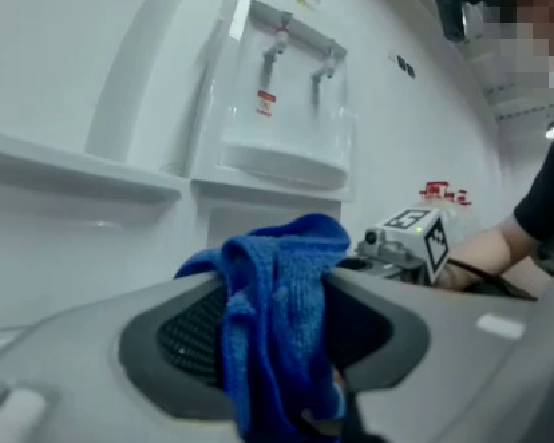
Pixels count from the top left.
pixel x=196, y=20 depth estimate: 41 cm
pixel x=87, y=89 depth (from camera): 18 cm
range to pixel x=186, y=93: 45 cm
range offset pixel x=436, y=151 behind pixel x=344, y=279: 121 cm
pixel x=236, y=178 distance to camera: 26 cm
